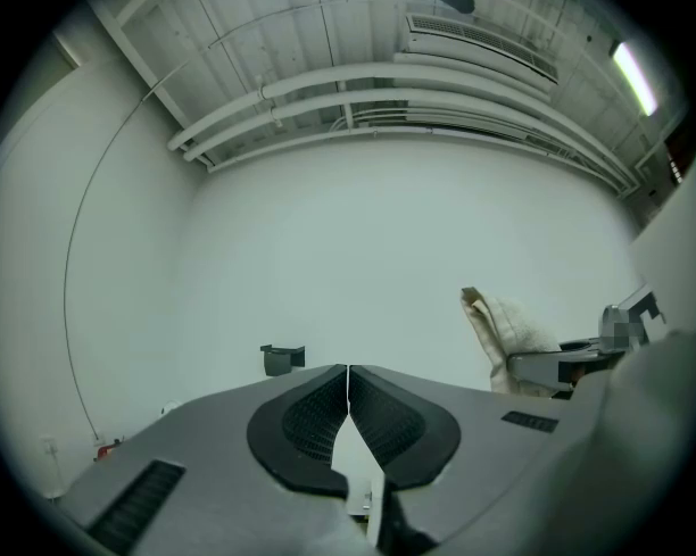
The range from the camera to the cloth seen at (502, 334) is 147 millimeters.
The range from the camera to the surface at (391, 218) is 934 millimeters.
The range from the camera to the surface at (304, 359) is 781 millimeters.
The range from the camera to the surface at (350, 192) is 1016 millimeters.
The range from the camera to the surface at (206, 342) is 857 millimeters.
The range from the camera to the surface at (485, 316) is 163 millimeters.
